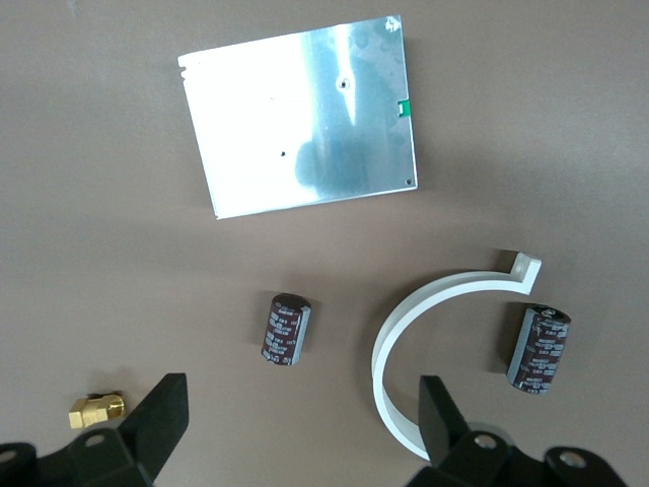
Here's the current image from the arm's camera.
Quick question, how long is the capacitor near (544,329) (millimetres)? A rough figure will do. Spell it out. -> Sixty-six millimetres.
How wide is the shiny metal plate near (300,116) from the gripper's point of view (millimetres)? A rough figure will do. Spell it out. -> One hundred twenty-nine millimetres.
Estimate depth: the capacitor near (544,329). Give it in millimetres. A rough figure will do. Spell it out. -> Two hundred seventy-eight millimetres.
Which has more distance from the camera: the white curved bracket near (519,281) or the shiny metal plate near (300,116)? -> The white curved bracket.
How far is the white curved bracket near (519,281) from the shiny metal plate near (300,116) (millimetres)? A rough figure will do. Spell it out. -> One hundred eighty-six millimetres.
